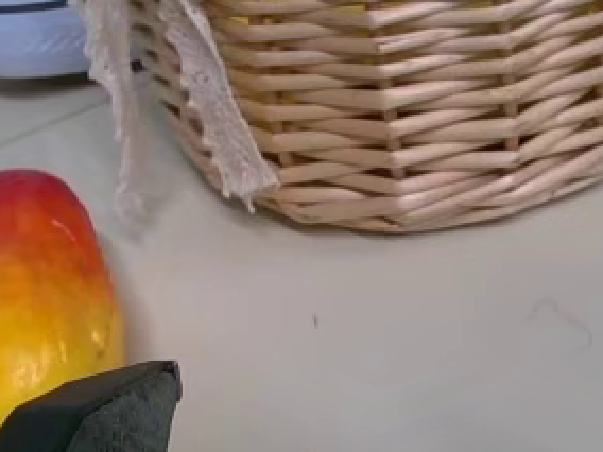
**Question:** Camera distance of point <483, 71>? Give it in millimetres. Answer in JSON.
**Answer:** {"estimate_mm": 224}

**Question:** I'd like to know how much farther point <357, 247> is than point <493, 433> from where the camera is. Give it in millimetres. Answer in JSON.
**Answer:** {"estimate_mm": 71}

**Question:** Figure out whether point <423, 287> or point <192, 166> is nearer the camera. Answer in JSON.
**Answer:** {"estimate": "point <423, 287>"}

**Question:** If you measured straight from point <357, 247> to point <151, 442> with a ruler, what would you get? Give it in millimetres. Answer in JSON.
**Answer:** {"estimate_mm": 169}

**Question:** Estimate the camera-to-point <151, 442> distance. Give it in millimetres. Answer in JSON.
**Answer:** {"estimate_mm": 94}

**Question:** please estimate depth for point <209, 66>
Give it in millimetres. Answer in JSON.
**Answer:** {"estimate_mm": 241}

